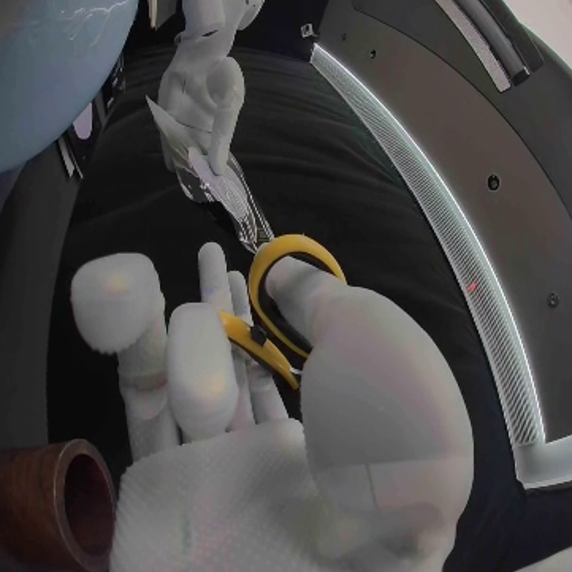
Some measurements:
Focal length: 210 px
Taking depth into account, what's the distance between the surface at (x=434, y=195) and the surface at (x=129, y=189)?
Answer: 171 cm
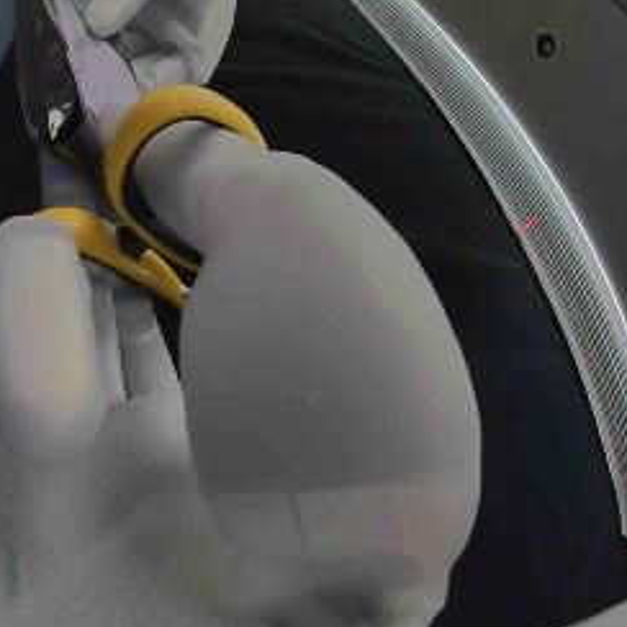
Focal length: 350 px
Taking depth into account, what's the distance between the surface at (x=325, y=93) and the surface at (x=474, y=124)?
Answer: 71 cm
